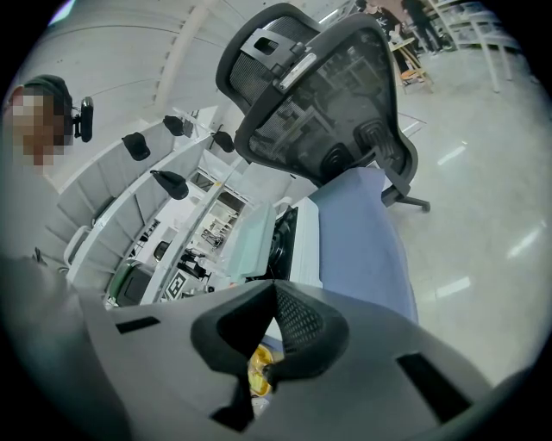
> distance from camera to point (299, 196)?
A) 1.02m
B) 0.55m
A)
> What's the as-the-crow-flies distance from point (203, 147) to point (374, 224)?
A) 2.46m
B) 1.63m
B)
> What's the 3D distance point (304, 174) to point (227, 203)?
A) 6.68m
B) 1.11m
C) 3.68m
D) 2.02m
C)
